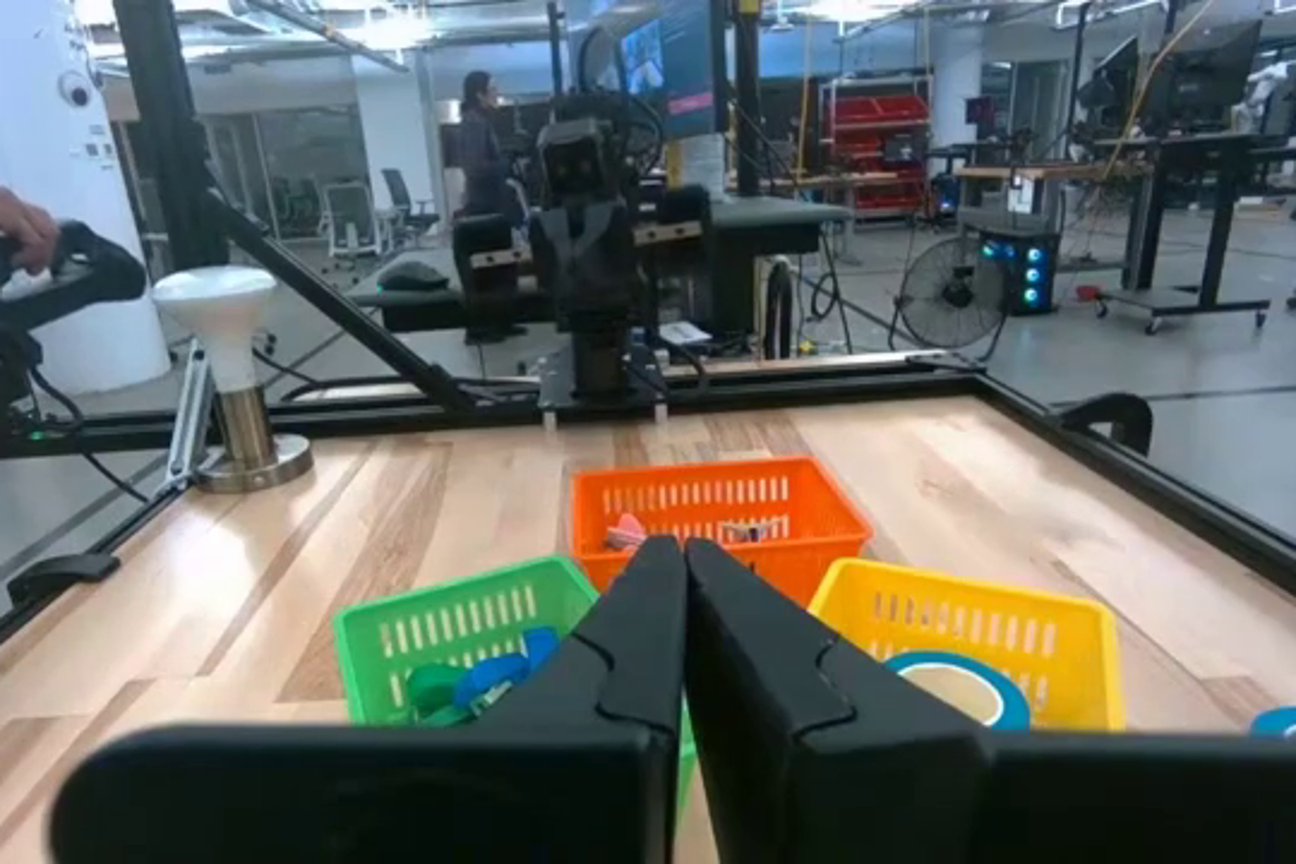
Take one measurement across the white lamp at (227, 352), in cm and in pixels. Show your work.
Real span ≈ 18.2 cm
Endpoints: (210, 268), (256, 489)
Span in the image = √((256 − 210)² + (489 − 268)²) = 226 px
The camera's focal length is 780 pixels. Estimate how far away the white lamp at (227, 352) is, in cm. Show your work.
Distance from the camera = focal length × real span / span in the image = 780 × 18.2 / 226 = 62.8 cm
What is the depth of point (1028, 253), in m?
3.55
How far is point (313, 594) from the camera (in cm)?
48.0
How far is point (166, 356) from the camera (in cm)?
351.5
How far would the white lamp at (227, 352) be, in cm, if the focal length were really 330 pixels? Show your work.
Distance from the camera = focal length × real span / span in the image = 330 × 18.2 / 226 = 26.6 cm
